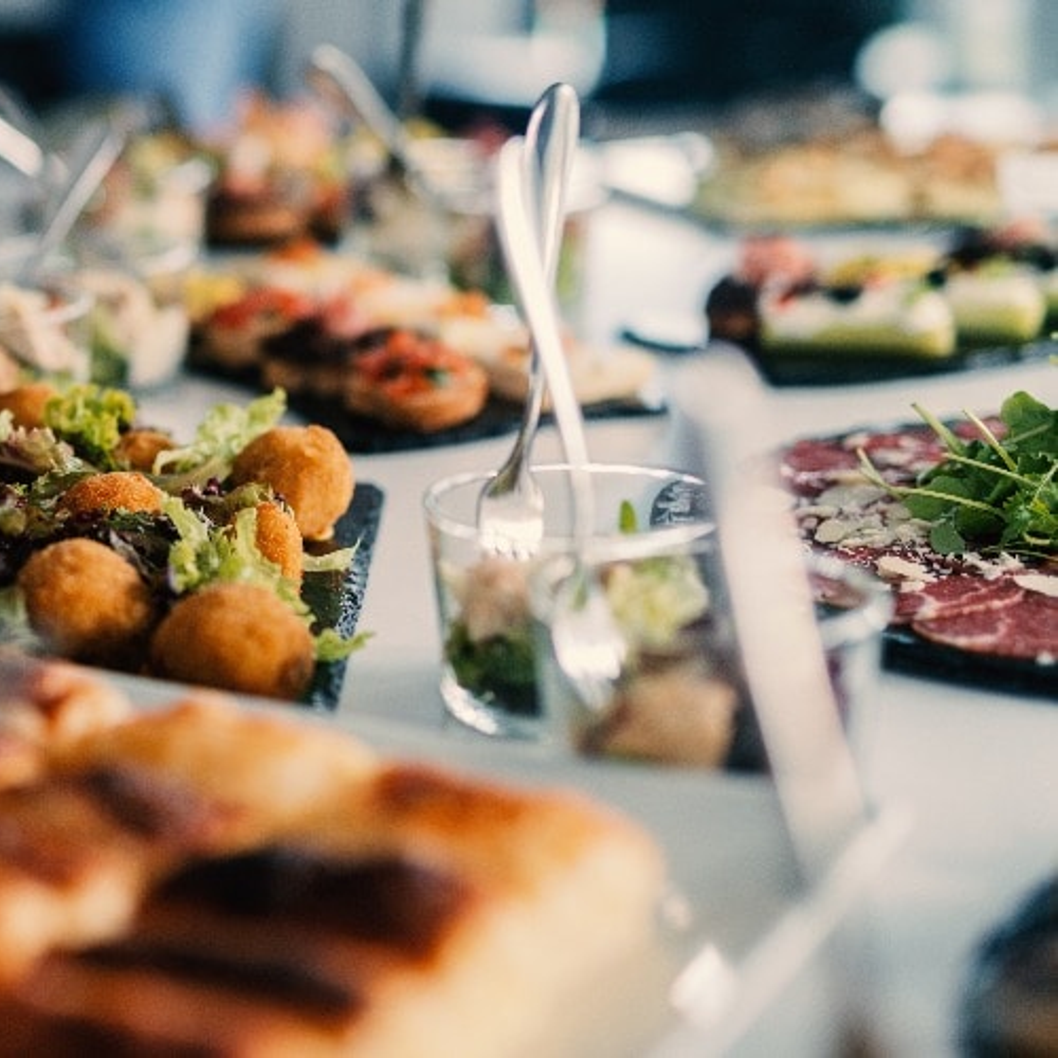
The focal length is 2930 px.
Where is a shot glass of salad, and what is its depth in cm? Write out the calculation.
Location: (695, 654)
Endpoints: (538, 663), (877, 642)
Size in the image = √((877 − 538)² + (663 − 642)²) = 340 px
Real size ≈ 7.3 cm
Distance = focal length × real size / size in the image = 2930 × 7.3 / 340 = 62.9 cm
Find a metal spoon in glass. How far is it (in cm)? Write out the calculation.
Location: (580, 589)
Endpoints: (513, 140), (602, 707)
Size in the image = √((602 − 513)² + (707 − 140)²) = 574 px
Real size ≈ 13.0 cm
Distance = focal length × real size / size in the image = 2930 × 13.0 / 574 = 66.4 cm
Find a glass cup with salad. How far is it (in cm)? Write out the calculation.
Location: (504, 580)
Endpoints: (439, 684), (637, 466)
Size in the image = √((637 − 439)² + (684 − 466)²) = 294 px
Real size ≈ 6.9 cm
Distance = focal length × real size / size in the image = 2930 × 6.9 / 294 = 68.8 cm
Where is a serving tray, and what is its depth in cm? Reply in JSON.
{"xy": [320, 597], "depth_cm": 79.6}
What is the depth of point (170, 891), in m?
0.558
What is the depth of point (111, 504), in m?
0.777
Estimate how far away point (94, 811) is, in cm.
58.0
